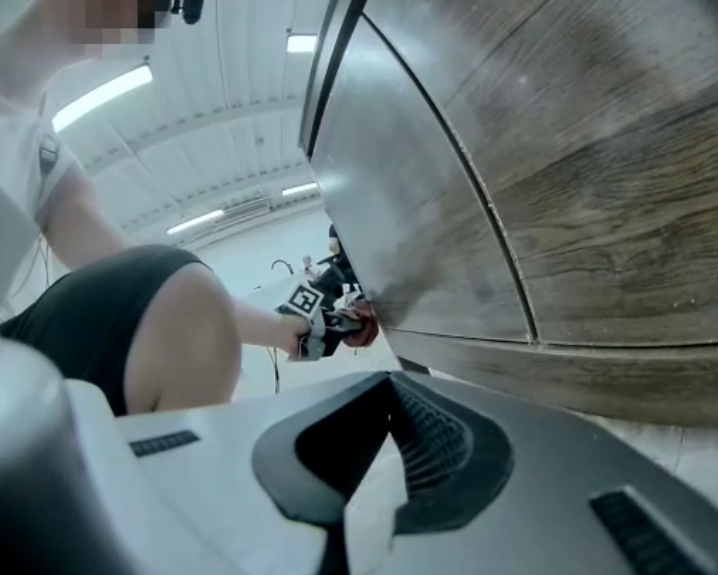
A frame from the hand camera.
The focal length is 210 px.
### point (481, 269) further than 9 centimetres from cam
yep

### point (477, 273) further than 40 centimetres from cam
nope

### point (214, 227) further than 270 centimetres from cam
yep

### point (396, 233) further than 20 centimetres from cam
yep

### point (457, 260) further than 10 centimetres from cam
yep

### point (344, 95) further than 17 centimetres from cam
yep

